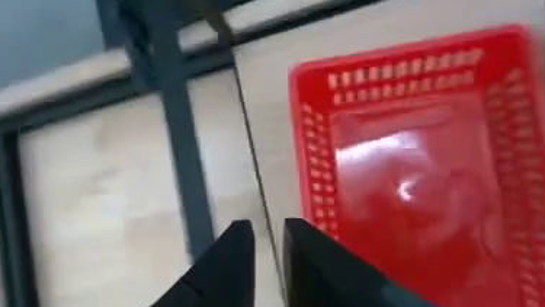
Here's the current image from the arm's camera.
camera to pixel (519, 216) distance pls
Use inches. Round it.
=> 10
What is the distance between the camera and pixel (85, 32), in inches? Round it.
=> 54
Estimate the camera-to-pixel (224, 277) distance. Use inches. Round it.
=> 3
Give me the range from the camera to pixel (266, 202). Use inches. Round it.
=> 12
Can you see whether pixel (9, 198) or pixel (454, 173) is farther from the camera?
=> pixel (9, 198)
